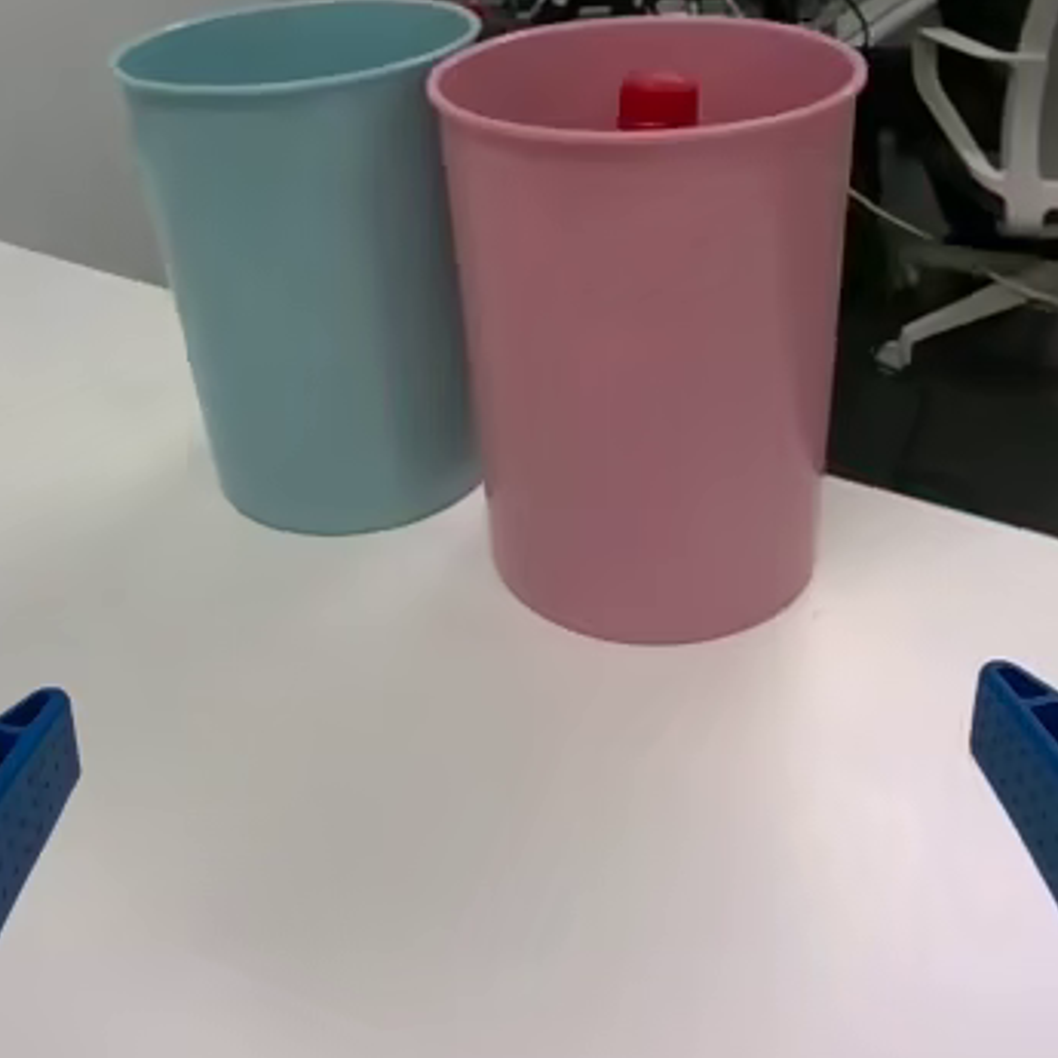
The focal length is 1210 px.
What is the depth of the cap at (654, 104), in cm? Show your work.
Actual size ≈ 3.1 cm
Endpoints: (617, 104), (697, 104)
Apparent size = 697 - 617 = 80 px
Distance from the camera = focal length × actual size / apparent size = 1210 × 3.1 / 80 = 46.9 cm
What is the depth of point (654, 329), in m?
0.421
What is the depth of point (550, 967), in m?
0.372
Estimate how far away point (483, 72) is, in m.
0.499
